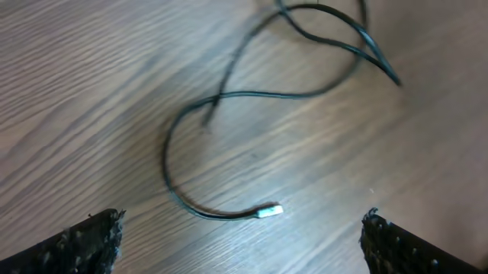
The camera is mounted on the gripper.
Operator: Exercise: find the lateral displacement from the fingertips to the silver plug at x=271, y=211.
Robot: Something like 3.1 centimetres right.
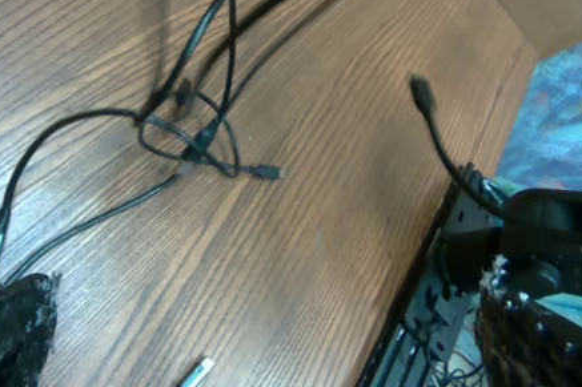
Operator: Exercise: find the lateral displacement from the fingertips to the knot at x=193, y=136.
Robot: Something like 7.0 centimetres left.
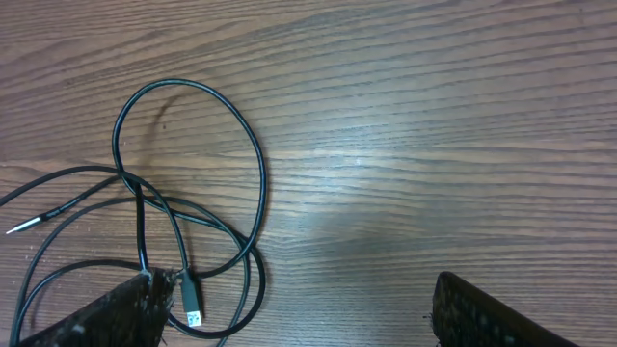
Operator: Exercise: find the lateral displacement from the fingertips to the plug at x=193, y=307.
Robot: Something like 9.6 centimetres left.
